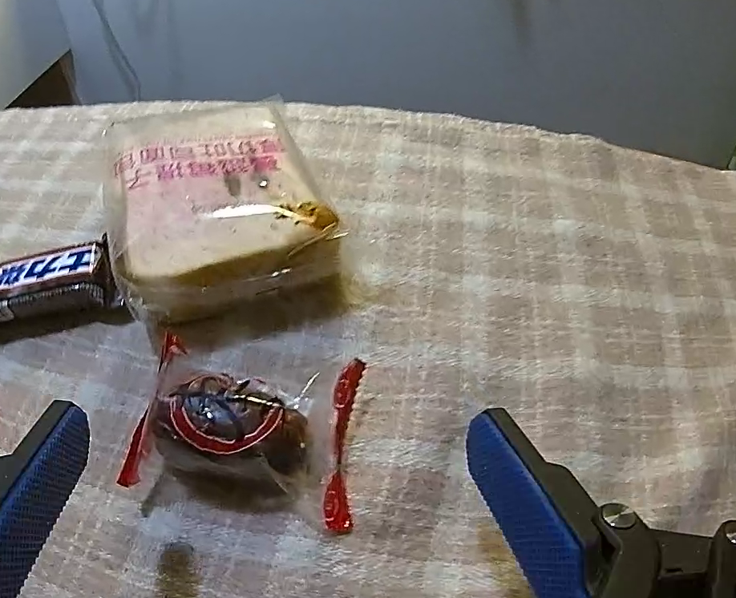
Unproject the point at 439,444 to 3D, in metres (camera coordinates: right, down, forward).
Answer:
(0.026, 0.049, 0.162)

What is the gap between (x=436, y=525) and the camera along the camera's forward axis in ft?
0.476

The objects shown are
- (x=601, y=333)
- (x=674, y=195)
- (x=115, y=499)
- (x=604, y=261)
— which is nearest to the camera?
(x=115, y=499)

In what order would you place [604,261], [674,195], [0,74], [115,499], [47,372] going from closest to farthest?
[115,499], [47,372], [604,261], [674,195], [0,74]

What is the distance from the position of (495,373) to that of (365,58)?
0.592m

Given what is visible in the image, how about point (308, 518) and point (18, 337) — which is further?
point (18, 337)

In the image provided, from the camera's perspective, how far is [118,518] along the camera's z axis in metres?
0.138

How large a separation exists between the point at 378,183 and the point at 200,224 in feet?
0.329

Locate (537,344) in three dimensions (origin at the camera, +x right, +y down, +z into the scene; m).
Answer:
(0.068, 0.018, 0.189)

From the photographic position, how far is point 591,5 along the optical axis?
1.723 feet

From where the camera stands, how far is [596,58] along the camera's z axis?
0.583 metres

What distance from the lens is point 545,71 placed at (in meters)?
0.615

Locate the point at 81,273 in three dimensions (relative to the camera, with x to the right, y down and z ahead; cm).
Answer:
(-11.7, -1.0, 17.9)

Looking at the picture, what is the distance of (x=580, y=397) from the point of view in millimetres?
175

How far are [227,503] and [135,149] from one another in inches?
6.23

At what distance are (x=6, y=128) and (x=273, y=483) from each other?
1.081 ft

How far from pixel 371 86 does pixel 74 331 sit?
23.97 inches

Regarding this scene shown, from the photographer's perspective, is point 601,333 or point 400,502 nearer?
point 400,502

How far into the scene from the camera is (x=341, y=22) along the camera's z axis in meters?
0.605

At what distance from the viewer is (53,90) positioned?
67.0 cm

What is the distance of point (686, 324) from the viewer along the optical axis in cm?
19.6

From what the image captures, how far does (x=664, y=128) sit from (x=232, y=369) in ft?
2.464

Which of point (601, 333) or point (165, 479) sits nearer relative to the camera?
point (165, 479)
